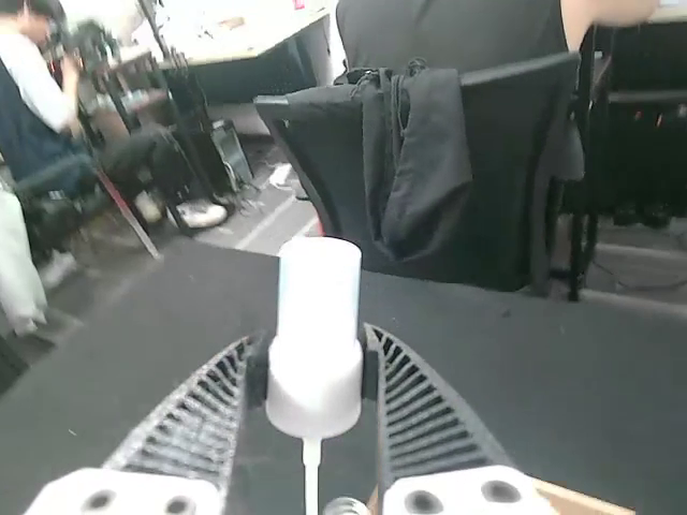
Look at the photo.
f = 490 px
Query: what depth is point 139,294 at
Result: ~25.5 inches.
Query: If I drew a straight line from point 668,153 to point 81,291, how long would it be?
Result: ~74.7 inches.
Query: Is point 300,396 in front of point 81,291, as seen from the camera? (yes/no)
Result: Yes.
